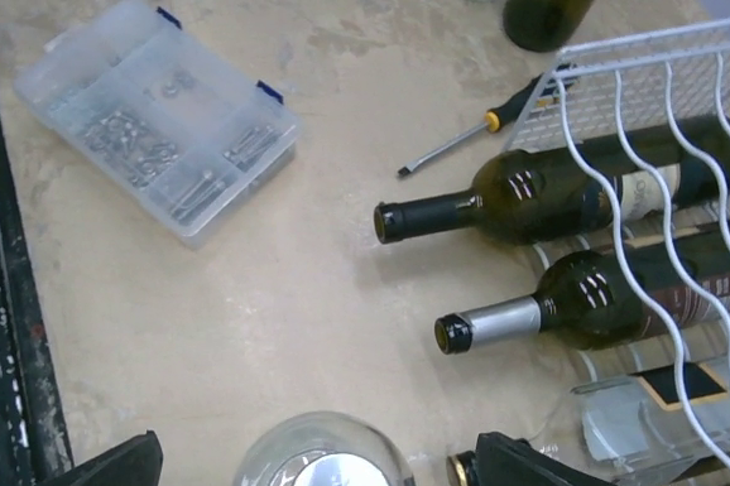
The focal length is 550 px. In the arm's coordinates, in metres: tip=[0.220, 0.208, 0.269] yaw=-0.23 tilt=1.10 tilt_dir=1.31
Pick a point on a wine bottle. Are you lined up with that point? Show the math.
Wine bottle: pixel (534, 201)
Where the gripper would land if lowered vertically: (308, 464)
Error right in the picture ≈ 0.169 m
Error up in the picture ≈ 0.196 m
Picture right, in the arm's axes = (cos(yaw), sin(yaw)) = (cos(-0.23), sin(-0.23)) = (0.974, -0.228)
Picture up, in the arm's axes = (-sin(yaw), cos(yaw)) = (0.228, 0.974)
Move = error right × picture right + error up × picture up = 0.169 × (0.974, -0.228) + 0.196 × (0.228, 0.974) = (0.209, 0.152) m
New position = tip + move = (0.220, 0.208) + (0.209, 0.152) = (0.429, 0.360) m
Length of the move = √(0.209² + 0.152²) = 0.258 m
Lined up (within 0.02 m)? 0.258 ≥ 0.02, so no
